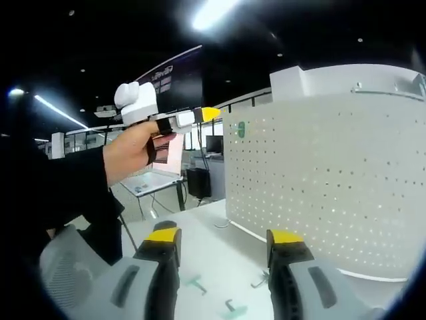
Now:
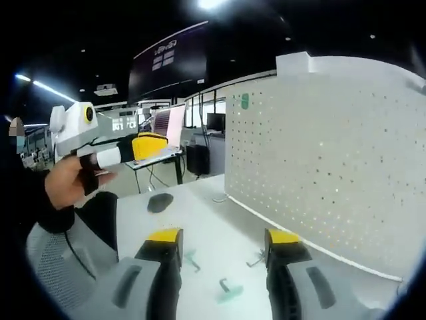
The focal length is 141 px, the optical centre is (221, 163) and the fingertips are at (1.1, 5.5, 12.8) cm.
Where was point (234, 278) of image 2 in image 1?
[239, 299]
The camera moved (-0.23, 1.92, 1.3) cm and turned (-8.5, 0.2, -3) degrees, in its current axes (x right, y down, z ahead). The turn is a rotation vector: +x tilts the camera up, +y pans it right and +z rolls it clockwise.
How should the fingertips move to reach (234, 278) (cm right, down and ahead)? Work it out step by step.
In image 1: (239, 299)
Lens distortion: too large to triangulate
Depth by eye: about 19.1 cm
Right of the camera: about 2.3 cm
Down from the camera: about 20.9 cm
From the fingertips = (right, down, depth) - fingertips = (2.3, 20.9, 19.1) - (1.1, 5.5, 12.8) = (1.2, 15.4, 6.3) cm
If I closed now, would that point be between the fingertips? no
